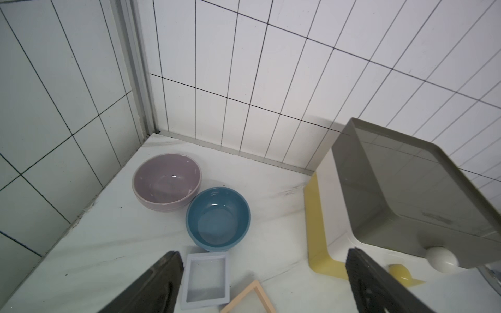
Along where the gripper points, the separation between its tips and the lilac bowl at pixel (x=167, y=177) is 0.258 m.
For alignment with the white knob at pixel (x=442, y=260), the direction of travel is right.
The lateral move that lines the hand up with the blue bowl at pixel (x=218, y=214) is 0.081 m to the left.
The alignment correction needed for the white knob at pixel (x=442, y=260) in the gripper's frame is 0.227 m to the right and 0.115 m down.
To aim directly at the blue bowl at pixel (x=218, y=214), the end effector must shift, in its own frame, down.
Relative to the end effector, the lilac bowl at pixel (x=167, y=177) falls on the left.
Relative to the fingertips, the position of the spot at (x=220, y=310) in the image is lower.
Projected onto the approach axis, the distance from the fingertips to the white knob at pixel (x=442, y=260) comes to 0.076 m.
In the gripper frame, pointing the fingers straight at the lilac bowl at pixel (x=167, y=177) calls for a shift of 0.195 m to the left and 0.121 m down.
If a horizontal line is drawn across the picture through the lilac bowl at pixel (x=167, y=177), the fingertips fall below it.
